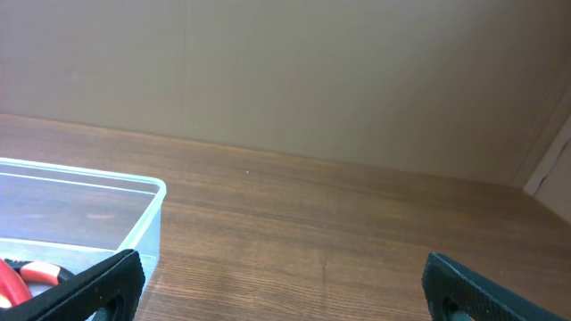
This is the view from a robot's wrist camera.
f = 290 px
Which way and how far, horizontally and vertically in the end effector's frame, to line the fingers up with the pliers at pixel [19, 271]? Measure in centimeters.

left by 24.8 cm / down by 13.7 cm

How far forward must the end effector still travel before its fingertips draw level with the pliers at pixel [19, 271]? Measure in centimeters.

12.8 cm

